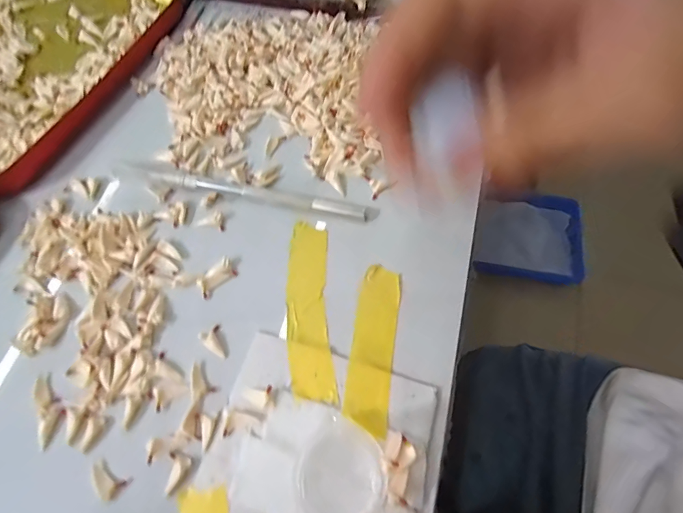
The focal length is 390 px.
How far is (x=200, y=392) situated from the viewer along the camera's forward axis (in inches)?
7.10

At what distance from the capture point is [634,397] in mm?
298

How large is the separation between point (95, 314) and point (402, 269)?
15.4cm

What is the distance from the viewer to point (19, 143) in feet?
0.78

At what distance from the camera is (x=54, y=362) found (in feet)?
0.62

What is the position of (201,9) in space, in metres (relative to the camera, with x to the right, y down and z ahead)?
(-0.106, -0.187, 0.299)

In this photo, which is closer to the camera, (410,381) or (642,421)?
(410,381)

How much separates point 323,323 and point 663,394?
282 millimetres

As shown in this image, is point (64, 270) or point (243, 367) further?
point (64, 270)

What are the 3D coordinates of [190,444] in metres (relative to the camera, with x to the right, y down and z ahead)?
(-0.066, 0.082, 0.172)

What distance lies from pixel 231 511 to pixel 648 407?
30.0 cm

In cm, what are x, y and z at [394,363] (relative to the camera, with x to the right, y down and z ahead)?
(2.5, 5.0, 18.6)

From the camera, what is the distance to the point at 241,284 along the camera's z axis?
0.676 ft

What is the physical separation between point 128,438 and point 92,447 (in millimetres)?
15

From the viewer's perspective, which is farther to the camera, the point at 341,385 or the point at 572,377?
the point at 572,377

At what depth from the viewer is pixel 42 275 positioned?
0.20 m

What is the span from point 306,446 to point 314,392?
22mm

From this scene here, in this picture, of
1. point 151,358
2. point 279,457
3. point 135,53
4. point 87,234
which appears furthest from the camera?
point 135,53

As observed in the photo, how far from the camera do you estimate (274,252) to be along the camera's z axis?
0.705 feet

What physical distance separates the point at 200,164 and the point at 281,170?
4.9cm

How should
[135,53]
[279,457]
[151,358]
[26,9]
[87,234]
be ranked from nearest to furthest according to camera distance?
[279,457]
[151,358]
[87,234]
[135,53]
[26,9]

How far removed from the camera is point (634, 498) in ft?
0.80

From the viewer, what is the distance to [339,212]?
0.714 ft
